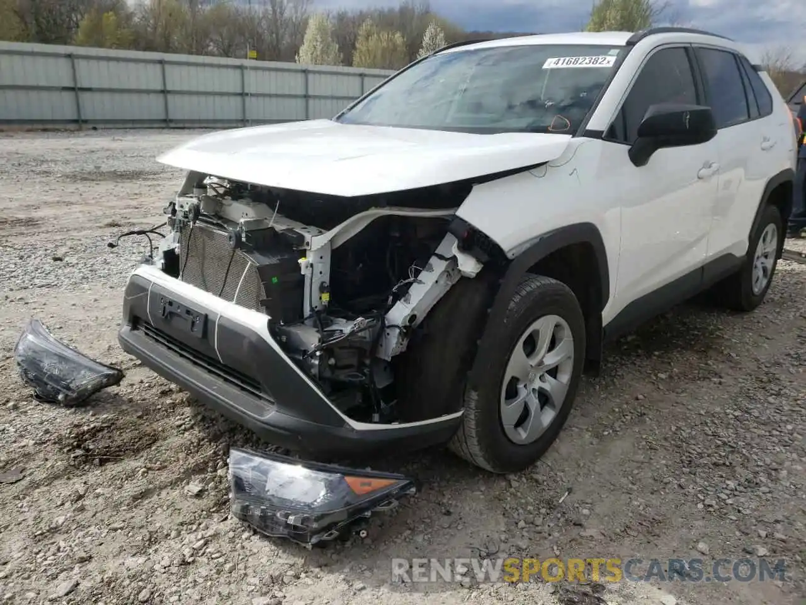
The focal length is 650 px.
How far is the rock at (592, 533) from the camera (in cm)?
265.4
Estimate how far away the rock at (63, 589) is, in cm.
226.8
